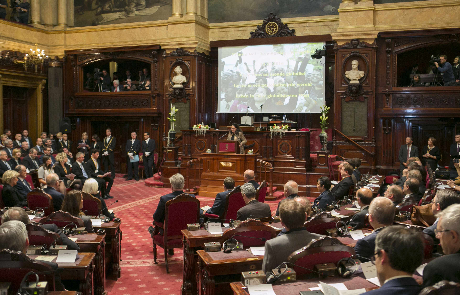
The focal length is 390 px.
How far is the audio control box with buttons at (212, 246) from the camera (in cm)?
325.0
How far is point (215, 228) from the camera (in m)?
3.945
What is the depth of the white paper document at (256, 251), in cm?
325.0
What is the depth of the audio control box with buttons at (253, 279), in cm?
239.8
